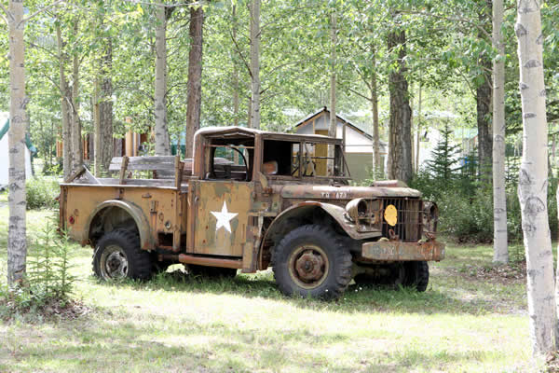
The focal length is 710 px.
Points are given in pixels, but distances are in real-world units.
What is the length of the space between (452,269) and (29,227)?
10.8m

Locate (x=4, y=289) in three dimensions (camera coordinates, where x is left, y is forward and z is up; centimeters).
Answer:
(288, 740, -108)

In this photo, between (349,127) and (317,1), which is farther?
(349,127)

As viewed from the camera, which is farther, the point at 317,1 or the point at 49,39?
the point at 49,39

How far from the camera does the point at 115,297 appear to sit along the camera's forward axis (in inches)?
338

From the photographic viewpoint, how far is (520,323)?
7434mm

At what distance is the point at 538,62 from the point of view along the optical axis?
5.46m

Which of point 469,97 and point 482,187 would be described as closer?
point 482,187

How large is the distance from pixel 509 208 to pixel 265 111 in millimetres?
18279

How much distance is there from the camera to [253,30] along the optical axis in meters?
16.4

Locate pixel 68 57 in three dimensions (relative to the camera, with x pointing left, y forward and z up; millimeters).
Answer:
(6250, 20969, 3822)

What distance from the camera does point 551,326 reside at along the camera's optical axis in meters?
5.43

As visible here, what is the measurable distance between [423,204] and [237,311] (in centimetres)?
294

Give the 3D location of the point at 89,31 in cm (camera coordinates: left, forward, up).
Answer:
(329, 1228, 269)

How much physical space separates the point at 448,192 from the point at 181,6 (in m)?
8.70

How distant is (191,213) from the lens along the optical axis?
9609 mm

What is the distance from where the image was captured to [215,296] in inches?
353

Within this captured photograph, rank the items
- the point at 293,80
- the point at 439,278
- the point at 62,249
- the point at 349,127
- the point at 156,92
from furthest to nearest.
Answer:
the point at 349,127, the point at 293,80, the point at 156,92, the point at 439,278, the point at 62,249

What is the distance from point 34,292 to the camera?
720 cm

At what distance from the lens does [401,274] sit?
31.5 ft

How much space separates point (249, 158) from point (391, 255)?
2.51 m

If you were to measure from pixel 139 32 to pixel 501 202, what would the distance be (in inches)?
300

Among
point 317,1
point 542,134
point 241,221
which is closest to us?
point 542,134
